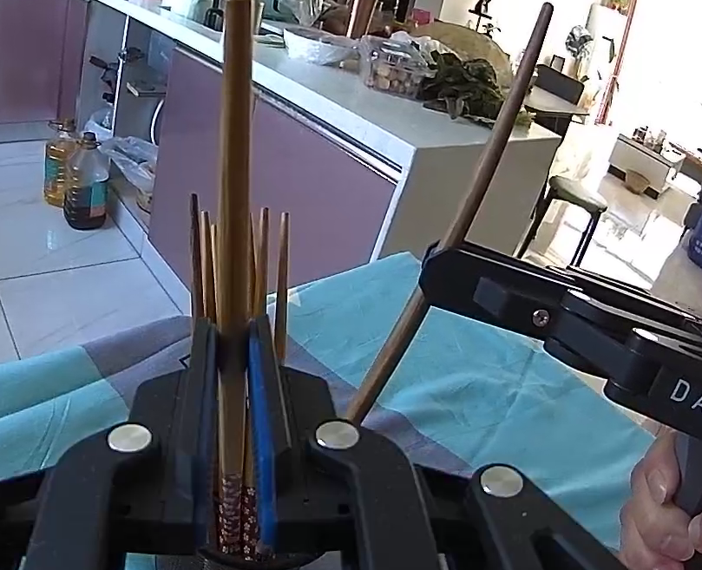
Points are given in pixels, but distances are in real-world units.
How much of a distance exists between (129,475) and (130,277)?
1.672 metres

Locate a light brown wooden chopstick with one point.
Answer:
(236, 193)

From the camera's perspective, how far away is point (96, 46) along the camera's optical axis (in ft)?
5.667

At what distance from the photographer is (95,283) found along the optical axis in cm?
152.0

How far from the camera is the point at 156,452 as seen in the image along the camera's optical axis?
0.233 feet

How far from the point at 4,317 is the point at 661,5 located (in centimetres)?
519.9

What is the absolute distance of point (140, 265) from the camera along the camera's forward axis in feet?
5.443

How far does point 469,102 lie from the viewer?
106.6 cm

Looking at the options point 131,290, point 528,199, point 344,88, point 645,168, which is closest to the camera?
point 344,88

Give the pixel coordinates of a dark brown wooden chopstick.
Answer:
(483, 175)

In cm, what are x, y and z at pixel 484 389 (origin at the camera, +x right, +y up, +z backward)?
(12.4, -9.7, -47.6)

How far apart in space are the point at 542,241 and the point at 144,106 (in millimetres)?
2327

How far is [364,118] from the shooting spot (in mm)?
852

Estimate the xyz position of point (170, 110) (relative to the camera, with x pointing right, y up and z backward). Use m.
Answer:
(-0.491, 0.480, -1.361)

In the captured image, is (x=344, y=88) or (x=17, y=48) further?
(x=17, y=48)

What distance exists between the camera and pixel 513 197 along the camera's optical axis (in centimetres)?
118.5

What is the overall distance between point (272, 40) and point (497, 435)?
1.158 metres

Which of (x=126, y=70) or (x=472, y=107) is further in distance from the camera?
(x=126, y=70)

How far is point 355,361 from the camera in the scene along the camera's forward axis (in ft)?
1.521
